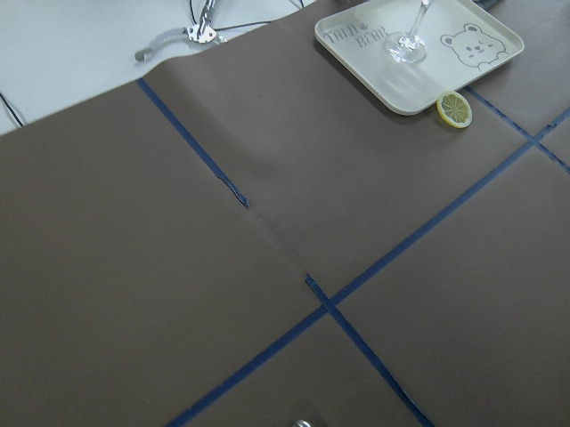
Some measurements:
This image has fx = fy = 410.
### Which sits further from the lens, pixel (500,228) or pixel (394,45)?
Pixel (394,45).

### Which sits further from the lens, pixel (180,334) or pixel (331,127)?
Pixel (331,127).

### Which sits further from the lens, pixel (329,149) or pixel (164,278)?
Pixel (329,149).

